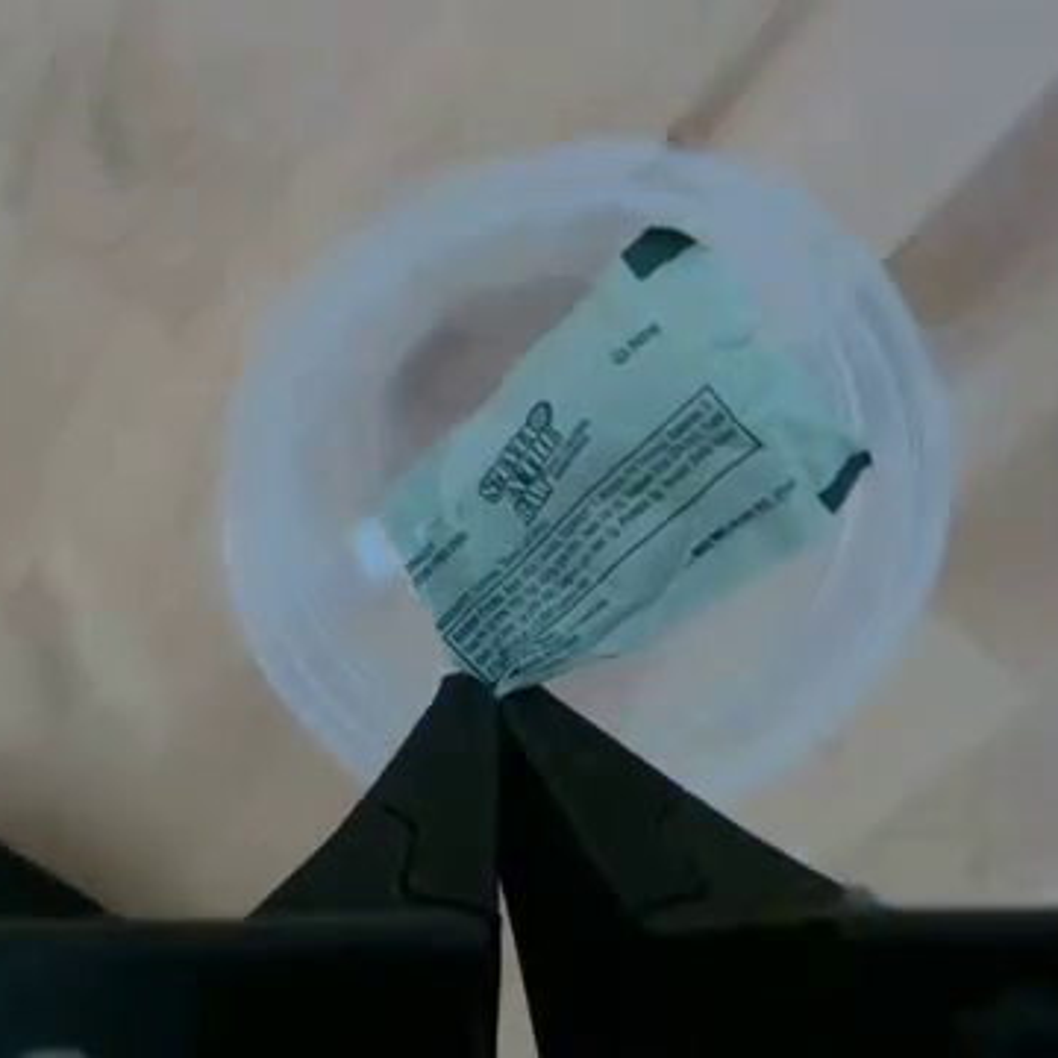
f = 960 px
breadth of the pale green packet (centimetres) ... 3.5
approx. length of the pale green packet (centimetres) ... 4.9
